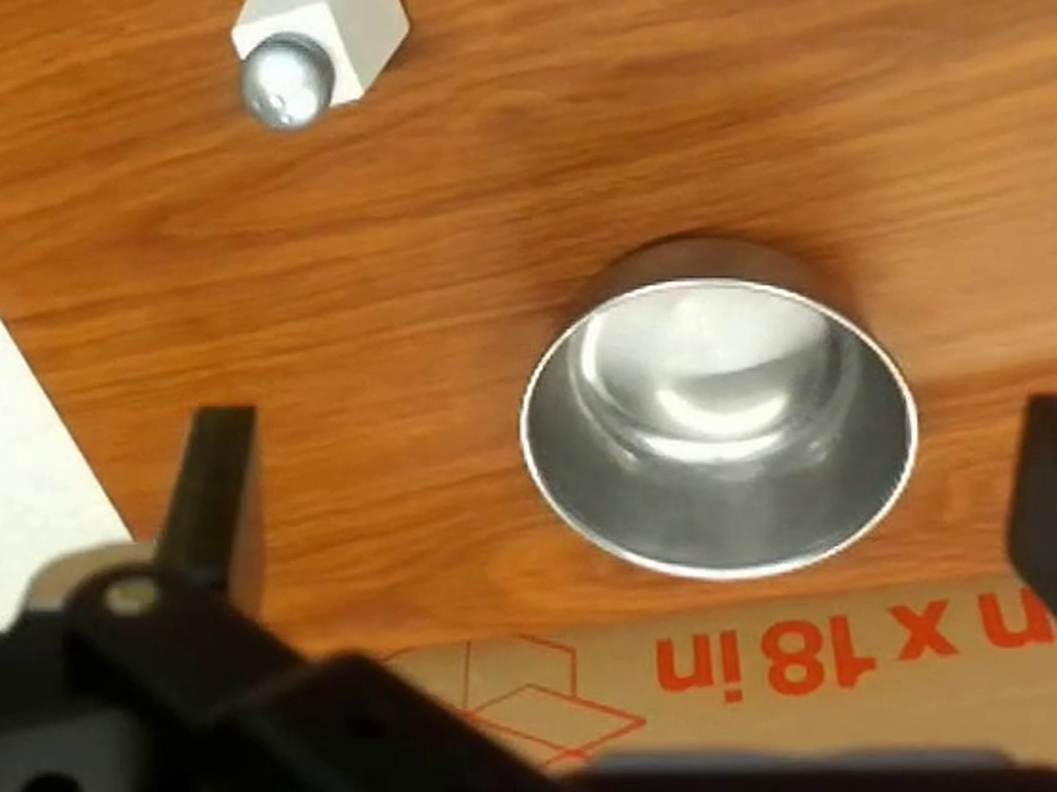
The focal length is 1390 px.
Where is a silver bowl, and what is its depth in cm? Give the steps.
Position in the image: (719, 407)
Endpoints: (576, 317), (872, 527)
Size in the image = sqrt((872 - 576)^2 + (527 - 317)^2) = 363 px
Actual size: about 11.5 cm
Distance from the camera = focal length * actual size / size in the image = 1390 * 11.5 / 363 = 44.0 cm
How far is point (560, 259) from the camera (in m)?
0.469
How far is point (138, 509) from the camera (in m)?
0.572
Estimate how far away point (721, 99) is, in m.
0.426
